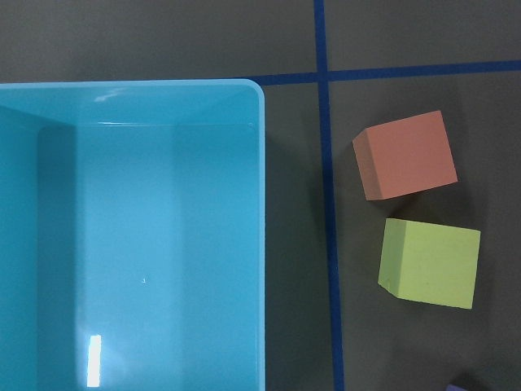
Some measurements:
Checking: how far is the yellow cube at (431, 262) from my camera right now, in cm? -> 31 centimeters
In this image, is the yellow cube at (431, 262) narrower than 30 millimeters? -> no
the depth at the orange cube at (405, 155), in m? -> 0.31 meters
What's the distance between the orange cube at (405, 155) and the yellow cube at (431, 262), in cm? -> 9 centimeters
